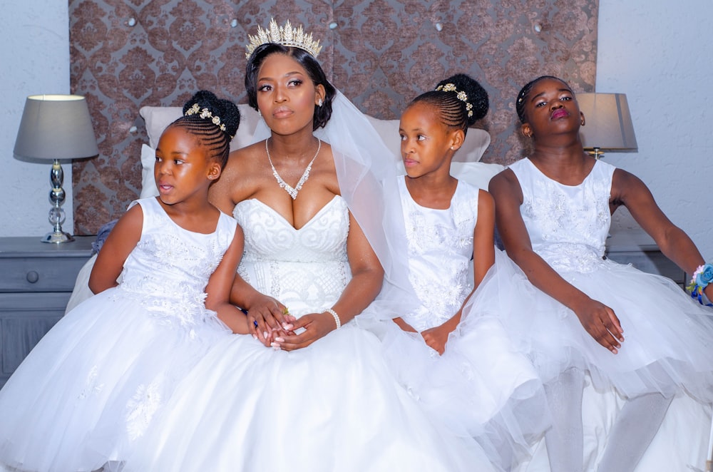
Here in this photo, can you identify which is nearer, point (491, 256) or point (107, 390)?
point (107, 390)

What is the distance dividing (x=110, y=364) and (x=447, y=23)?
2.72 meters

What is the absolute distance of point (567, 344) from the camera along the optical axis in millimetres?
1962

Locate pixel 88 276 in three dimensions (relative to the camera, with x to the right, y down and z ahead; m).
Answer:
(-1.07, 0.16, 2.77)

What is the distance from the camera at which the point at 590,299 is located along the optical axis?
2.05 m

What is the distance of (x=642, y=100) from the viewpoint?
407 centimetres

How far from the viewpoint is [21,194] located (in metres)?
3.79

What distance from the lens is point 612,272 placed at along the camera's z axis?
2350mm

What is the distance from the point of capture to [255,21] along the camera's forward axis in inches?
145

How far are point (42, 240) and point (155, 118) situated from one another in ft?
2.77

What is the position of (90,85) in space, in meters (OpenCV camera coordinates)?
(-1.38, -0.78, 3.64)

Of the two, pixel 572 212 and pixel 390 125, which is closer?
pixel 572 212

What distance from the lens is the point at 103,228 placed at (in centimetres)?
298

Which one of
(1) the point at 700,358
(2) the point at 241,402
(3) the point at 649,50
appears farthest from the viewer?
(3) the point at 649,50

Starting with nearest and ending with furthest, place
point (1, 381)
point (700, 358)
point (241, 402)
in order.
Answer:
1. point (241, 402)
2. point (700, 358)
3. point (1, 381)

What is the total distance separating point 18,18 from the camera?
3.67 metres

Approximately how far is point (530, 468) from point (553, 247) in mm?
770

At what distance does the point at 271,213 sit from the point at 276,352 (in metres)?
0.55

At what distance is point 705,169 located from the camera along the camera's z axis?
4.13m

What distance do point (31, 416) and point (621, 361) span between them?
155 centimetres

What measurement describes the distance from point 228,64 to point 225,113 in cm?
161

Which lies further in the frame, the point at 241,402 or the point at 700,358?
the point at 700,358

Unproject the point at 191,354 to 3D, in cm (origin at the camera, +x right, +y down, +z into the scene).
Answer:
(-43, 31, 183)
